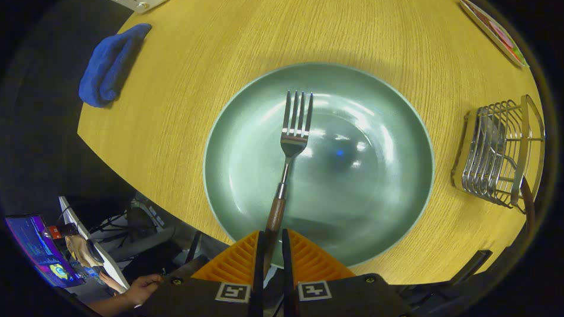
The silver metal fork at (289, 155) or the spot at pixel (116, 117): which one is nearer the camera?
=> The nearer one is the silver metal fork at (289, 155).
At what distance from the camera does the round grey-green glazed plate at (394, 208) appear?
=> Somewhere near 15.3 cm.
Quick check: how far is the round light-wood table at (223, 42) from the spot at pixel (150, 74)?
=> Estimated: 14.5 cm.
